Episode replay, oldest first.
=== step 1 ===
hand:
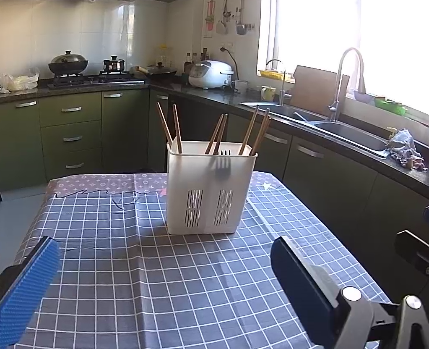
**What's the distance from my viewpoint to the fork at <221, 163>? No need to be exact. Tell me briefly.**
0.40 metres or so.

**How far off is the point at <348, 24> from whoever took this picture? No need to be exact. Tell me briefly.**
1.24 metres or so.

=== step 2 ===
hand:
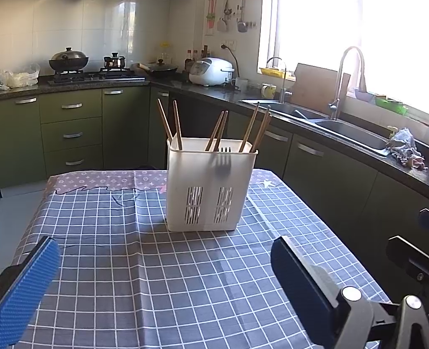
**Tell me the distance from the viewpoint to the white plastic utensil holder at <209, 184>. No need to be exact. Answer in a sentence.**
I'd estimate 0.41 metres.

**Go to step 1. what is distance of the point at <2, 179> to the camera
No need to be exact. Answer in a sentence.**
The camera is 1.37 metres from the point at <2, 179>.

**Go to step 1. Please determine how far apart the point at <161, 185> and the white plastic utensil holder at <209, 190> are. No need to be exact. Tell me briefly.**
Approximately 0.22 metres.

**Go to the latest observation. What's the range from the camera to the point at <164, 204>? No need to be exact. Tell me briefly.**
Roughly 0.52 metres from the viewpoint.

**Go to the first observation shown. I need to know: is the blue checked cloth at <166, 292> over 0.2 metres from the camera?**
Yes.

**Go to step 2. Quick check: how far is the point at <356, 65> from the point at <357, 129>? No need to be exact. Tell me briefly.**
Just about 0.42 metres.

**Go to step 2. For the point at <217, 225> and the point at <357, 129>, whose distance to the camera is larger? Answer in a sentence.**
I think the point at <357, 129>.

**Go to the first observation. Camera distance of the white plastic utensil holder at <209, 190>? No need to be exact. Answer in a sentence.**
The camera is 0.42 metres from the white plastic utensil holder at <209, 190>.

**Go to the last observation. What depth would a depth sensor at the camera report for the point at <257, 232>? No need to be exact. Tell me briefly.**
Close to 0.47 metres.

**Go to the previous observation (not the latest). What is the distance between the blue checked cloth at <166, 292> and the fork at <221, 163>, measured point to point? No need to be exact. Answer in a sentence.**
It comes to 0.21 metres.

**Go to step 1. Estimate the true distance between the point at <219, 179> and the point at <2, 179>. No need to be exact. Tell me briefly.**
approx 1.77 metres

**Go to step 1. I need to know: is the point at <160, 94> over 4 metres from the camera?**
No.

